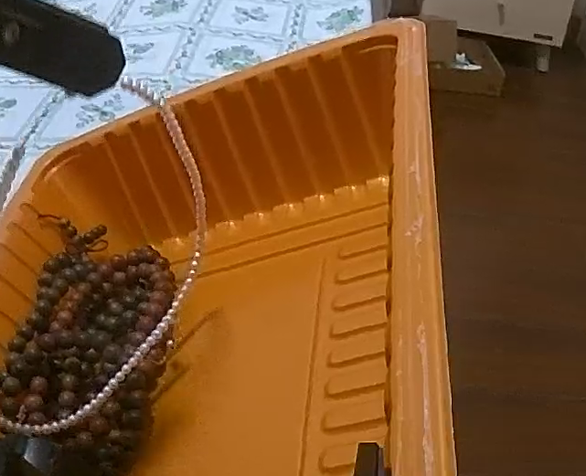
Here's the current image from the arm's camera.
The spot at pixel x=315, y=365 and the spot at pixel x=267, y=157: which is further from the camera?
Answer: spot at pixel x=267, y=157
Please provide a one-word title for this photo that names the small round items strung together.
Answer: Beads
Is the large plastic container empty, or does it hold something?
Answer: The container is not empty, as it holds a pile of strung beads.
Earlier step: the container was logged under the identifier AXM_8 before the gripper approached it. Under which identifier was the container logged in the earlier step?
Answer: AXM_8
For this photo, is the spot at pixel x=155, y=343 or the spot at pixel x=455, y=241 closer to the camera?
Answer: spot at pixel x=155, y=343
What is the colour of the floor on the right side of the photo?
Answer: Dark brown
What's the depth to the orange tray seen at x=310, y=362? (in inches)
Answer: 9.5
